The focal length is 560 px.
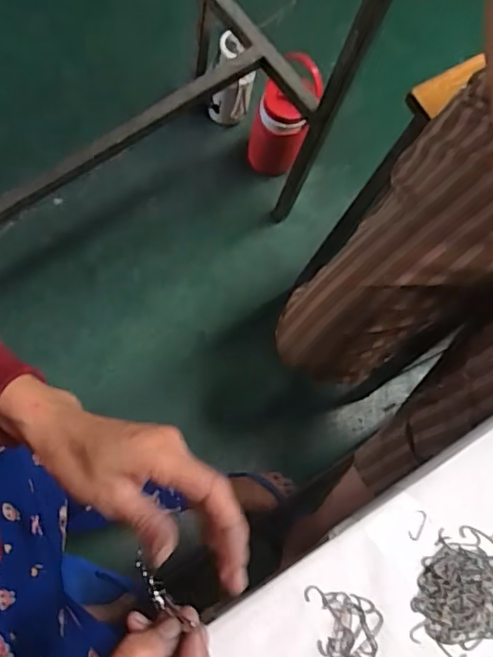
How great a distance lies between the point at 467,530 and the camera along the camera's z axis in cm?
46.2

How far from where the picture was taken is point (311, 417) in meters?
1.312

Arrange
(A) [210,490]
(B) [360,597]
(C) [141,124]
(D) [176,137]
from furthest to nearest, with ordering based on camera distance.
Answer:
(D) [176,137]
(C) [141,124]
(B) [360,597]
(A) [210,490]

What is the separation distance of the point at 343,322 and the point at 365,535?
14.70 inches

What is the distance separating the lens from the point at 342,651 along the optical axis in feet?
1.332

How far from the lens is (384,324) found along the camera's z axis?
2.534 feet

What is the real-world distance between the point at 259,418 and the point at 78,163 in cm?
66.2

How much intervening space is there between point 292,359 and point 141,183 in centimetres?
81.0

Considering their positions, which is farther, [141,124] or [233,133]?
[233,133]

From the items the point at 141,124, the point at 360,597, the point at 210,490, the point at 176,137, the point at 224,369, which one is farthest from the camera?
the point at 176,137

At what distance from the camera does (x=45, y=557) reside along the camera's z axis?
1.544 feet

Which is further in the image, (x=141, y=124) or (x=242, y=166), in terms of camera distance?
(x=242, y=166)

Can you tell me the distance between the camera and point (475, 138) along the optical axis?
697 mm

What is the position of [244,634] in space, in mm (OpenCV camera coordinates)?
(-2, 231, 399)

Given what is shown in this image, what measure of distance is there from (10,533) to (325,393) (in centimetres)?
93.4

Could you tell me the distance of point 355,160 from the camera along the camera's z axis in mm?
1550

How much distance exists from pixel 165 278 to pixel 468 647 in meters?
1.083

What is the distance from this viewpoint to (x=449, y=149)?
2.362ft

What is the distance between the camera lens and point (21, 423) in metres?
0.317

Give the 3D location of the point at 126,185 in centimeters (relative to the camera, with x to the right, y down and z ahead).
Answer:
(-31.0, -34.6, 144.1)

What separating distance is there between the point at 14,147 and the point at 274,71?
612mm

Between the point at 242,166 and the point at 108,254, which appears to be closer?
the point at 108,254

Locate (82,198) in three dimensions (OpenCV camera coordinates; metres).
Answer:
(-0.414, -0.311, 1.404)
